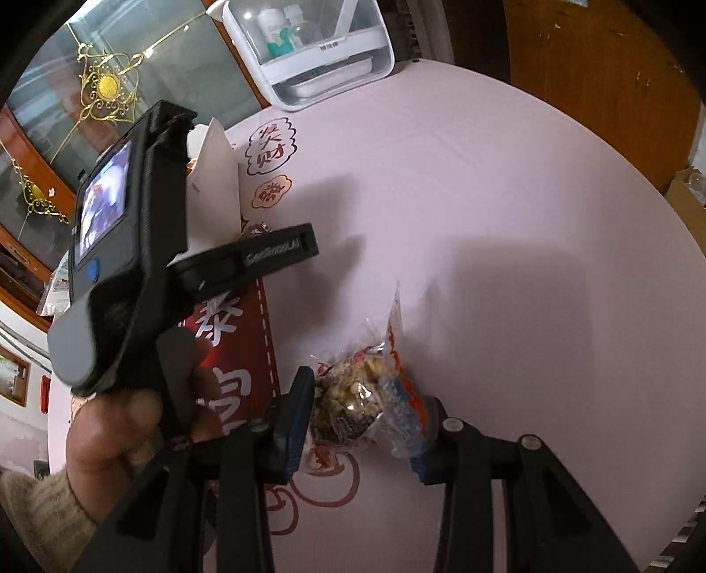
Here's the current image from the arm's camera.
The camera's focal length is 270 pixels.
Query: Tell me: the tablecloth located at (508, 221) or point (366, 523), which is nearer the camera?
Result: point (366, 523)
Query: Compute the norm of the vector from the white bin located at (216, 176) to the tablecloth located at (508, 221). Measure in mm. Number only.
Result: 255
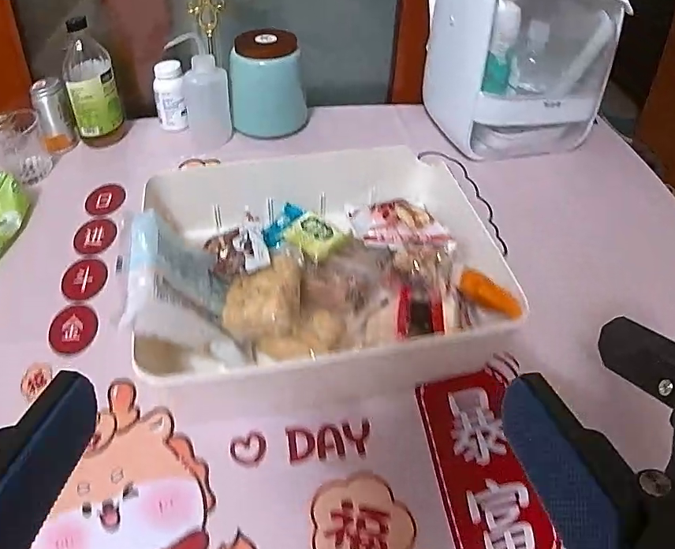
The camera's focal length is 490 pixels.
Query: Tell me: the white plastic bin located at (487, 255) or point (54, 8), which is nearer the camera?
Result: white plastic bin located at (487, 255)
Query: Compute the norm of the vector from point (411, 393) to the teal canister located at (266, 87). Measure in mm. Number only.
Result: 427
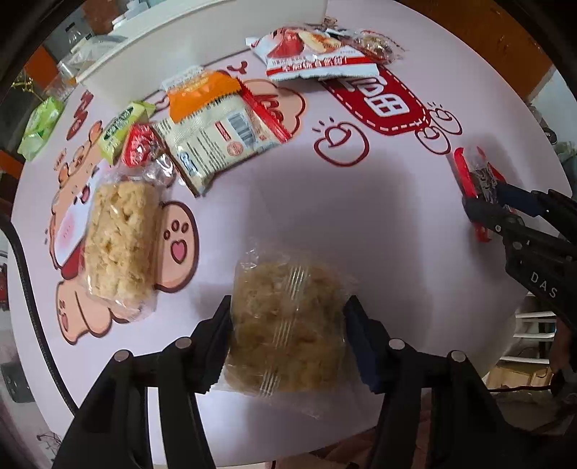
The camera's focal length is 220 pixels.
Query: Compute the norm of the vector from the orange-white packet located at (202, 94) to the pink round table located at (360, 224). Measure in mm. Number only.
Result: 141
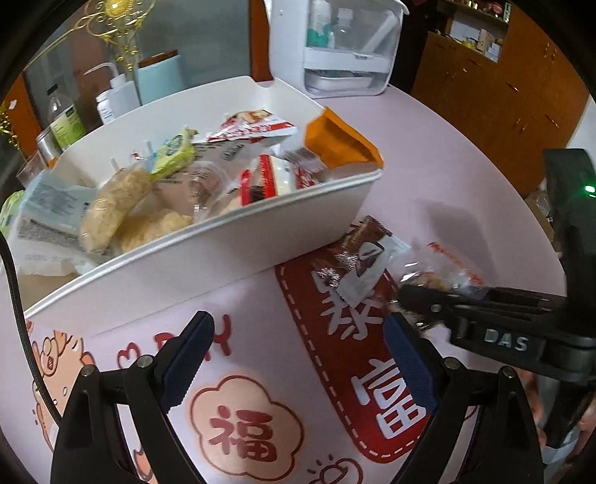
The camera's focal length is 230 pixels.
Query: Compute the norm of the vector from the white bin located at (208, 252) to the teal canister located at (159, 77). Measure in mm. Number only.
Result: 413
